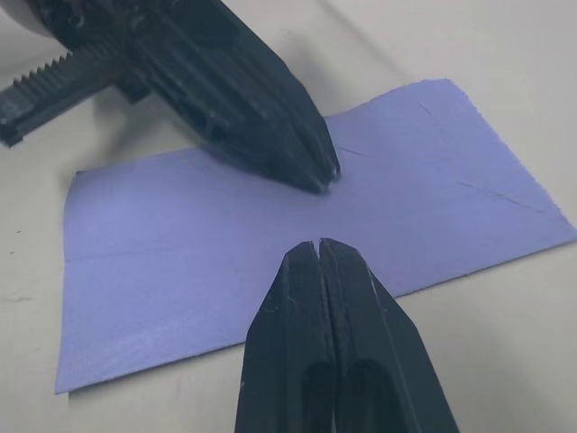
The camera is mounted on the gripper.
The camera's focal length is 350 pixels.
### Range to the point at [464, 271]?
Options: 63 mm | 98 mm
98 mm

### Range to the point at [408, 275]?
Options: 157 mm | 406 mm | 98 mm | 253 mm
98 mm

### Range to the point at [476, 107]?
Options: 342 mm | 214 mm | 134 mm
134 mm

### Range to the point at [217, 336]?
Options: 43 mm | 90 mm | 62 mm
90 mm

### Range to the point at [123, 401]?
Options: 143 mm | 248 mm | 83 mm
83 mm

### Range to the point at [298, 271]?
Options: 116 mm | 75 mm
75 mm

